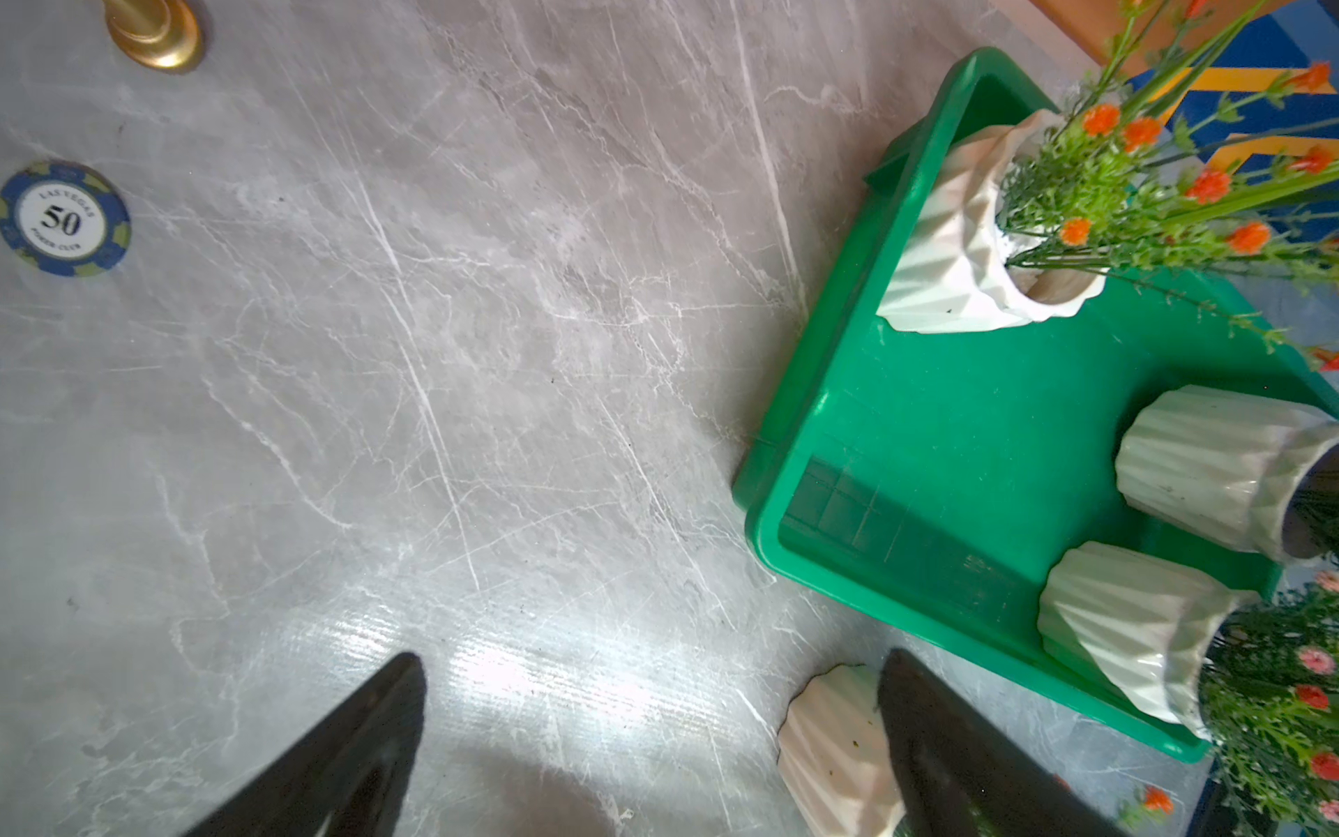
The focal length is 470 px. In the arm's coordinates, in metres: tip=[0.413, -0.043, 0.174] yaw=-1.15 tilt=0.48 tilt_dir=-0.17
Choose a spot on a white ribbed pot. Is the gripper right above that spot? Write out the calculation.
White ribbed pot: pixel (955, 289)
Where the gripper would land: (573, 491)
Gap right in the picture ≈ 0.174 m
Gap up in the picture ≈ 0.094 m
Picture right, in the arm's axes = (cos(yaw), sin(yaw)) = (cos(-1.15), sin(-1.15)) = (0.408, -0.913)
Picture up, in the arm's axes = (-sin(yaw), cos(yaw)) = (0.913, 0.408)
Move = gap right * picture right + gap up * picture up = 0.174 * (0.408, -0.913) + 0.094 * (0.913, 0.408) = (0.157, -0.121) m
Target = tip + move = (0.413, -0.043) + (0.157, -0.121) = (0.570, -0.164) m
Length of the move = sqrt(0.157^2 + (-0.121)^2) = 0.198 m
Lined up (within 0.02 m)? 0.198 >= 0.02, so no
